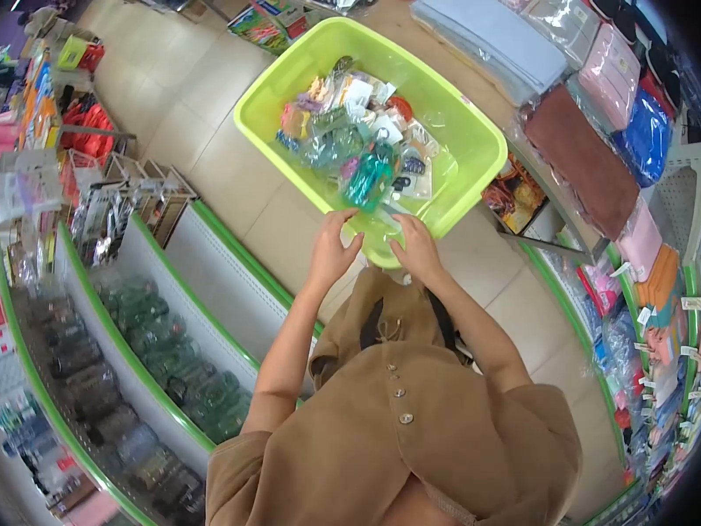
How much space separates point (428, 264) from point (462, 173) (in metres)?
0.455

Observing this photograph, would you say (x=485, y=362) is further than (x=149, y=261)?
No

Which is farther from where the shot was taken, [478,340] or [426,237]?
[426,237]

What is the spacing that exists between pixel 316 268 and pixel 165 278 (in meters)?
0.871

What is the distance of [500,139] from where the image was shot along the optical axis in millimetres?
447

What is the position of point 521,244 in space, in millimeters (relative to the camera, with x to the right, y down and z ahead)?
(801, -87, 1069)

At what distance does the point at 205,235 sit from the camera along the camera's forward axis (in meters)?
1.265

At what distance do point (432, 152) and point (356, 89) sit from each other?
0.288 metres

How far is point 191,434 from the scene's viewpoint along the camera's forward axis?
508mm

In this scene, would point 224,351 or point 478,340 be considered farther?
point 224,351

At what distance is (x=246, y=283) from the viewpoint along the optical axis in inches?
49.15

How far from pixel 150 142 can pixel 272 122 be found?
1506 millimetres

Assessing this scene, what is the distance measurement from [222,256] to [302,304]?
1.038 metres

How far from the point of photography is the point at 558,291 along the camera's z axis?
3.269 feet

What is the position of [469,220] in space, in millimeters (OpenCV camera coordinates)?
(611, -217, 1274)

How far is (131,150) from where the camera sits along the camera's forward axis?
4.746 ft

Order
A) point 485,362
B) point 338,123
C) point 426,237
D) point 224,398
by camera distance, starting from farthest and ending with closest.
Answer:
point 224,398 > point 338,123 > point 426,237 > point 485,362

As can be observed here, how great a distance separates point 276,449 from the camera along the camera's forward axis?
0.188m

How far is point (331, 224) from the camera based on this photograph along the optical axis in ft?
1.392

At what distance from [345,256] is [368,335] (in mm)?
138

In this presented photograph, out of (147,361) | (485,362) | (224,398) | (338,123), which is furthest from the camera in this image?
(224,398)

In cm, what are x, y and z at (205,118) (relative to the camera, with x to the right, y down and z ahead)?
(-85.2, -87.5, 127.4)

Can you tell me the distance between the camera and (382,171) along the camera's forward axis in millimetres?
659
